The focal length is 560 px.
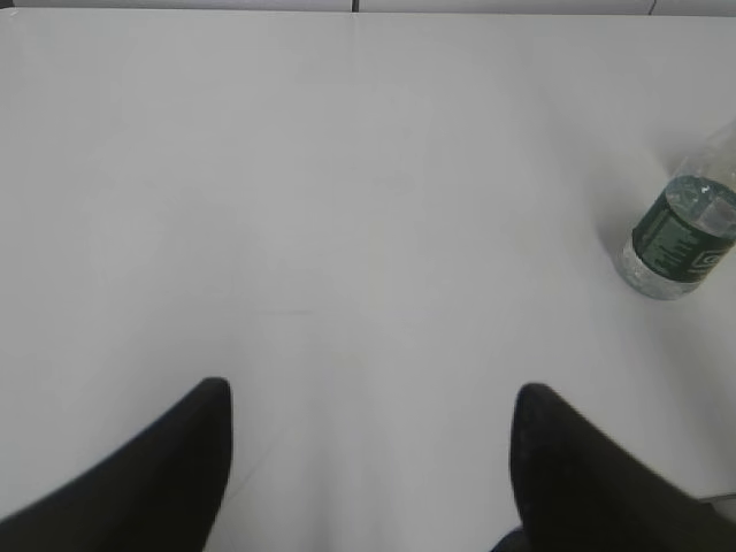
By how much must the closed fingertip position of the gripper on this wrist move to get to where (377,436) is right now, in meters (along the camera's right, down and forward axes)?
(0.001, 0.068, 0.201)

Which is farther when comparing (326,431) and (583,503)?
(326,431)

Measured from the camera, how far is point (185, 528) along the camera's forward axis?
0.073 meters

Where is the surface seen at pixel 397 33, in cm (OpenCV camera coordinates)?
(2.8, -24.5, 61.4)

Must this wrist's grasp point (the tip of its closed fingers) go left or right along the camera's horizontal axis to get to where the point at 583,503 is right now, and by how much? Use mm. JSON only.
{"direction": "right", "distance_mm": 26}

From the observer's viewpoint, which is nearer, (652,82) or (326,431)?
(326,431)

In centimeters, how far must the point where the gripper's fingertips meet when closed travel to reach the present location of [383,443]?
21.1

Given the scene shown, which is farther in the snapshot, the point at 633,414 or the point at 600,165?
the point at 600,165

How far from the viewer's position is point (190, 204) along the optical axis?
42.8 cm

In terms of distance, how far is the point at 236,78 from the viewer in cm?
53.9

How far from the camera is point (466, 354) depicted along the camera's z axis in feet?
1.179

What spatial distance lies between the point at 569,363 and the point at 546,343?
0.062 ft

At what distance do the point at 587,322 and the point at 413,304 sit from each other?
4.62 inches

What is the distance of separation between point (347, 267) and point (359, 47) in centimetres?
29.7

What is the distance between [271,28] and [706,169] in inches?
17.69

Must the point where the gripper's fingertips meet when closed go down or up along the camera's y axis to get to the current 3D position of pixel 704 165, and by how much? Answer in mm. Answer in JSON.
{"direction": "up", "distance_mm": 88}

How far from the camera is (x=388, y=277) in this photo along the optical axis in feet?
1.298

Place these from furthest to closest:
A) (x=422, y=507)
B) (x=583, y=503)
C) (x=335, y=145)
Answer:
(x=335, y=145)
(x=422, y=507)
(x=583, y=503)

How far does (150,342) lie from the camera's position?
0.350m

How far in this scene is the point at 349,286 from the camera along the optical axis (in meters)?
0.388

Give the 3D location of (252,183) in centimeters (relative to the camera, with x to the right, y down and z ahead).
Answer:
(-9.4, -6.1, 44.8)

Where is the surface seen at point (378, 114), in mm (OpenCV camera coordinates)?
(7, -134, 519)

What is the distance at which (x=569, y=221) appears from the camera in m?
0.445

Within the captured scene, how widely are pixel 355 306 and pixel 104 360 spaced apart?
0.515 feet

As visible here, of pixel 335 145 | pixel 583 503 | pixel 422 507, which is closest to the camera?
pixel 583 503

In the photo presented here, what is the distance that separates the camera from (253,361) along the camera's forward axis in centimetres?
34.6

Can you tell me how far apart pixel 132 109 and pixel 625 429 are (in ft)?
1.493
